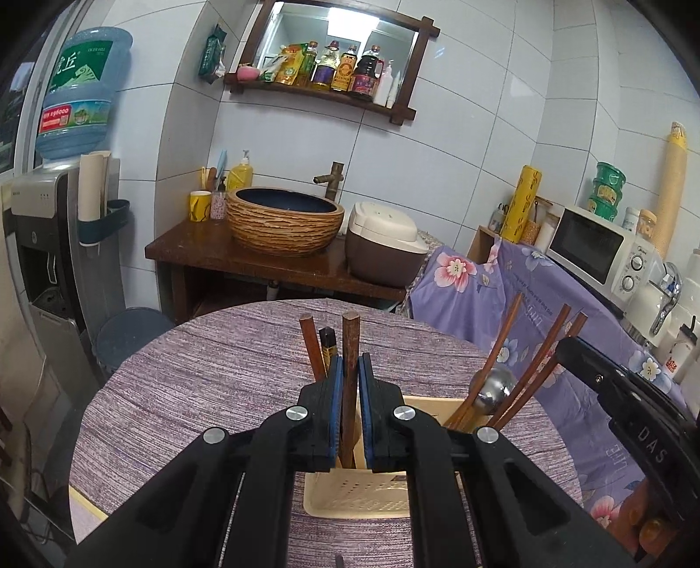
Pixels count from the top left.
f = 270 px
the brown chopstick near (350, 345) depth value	11.6cm
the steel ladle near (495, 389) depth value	20.1cm
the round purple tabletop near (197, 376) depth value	32.1cm
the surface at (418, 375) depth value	44.8cm
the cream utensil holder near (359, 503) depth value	18.1cm
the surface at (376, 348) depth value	49.0cm
